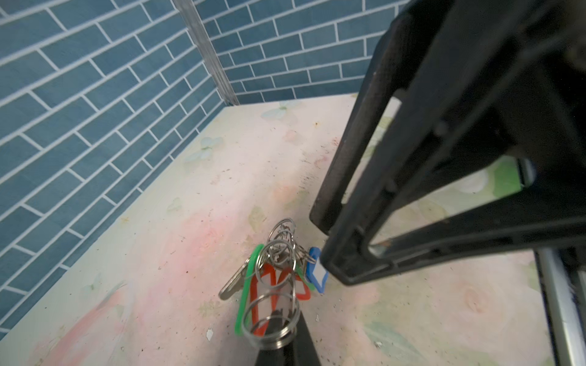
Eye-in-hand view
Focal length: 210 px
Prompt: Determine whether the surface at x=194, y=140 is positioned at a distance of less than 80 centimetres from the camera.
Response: yes

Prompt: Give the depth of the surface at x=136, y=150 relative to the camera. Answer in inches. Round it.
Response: Close to 21 inches.

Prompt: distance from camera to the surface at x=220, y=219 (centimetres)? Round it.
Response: Around 38 centimetres.

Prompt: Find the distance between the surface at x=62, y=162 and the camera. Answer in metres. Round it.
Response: Depth: 0.42 metres.

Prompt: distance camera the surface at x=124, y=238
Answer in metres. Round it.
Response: 0.43 metres from the camera.

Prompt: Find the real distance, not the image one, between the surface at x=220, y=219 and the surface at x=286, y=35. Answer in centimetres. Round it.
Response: About 47 centimetres, straight-line.

